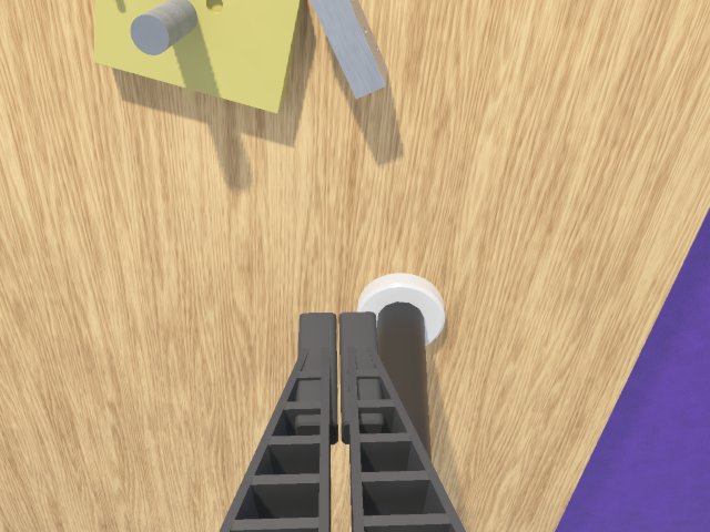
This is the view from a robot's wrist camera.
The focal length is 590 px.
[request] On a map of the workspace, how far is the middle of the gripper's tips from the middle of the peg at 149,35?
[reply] About 0.153 meters.
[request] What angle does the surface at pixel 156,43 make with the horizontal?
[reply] About 0 degrees.
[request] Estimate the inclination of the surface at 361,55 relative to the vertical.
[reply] About 90 degrees.
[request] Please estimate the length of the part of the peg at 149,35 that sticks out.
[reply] About 0.065 meters.
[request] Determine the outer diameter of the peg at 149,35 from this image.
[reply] About 0.026 meters.
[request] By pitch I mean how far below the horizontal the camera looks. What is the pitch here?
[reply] About 56 degrees.
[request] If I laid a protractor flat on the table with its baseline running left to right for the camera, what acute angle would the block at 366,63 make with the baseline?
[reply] About 65 degrees.
